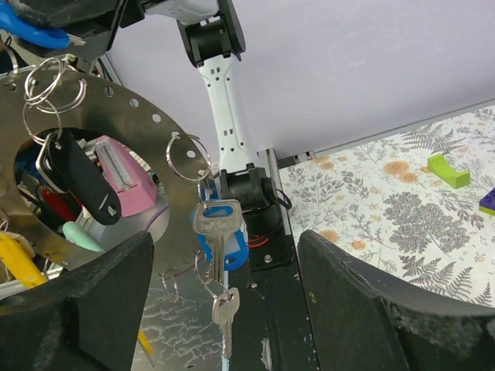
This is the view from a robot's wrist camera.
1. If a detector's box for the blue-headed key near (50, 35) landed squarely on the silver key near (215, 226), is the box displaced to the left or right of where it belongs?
Right.
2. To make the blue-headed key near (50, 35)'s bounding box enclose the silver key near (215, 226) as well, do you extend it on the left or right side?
Right.
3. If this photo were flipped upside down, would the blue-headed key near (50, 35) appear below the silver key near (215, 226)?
Yes.
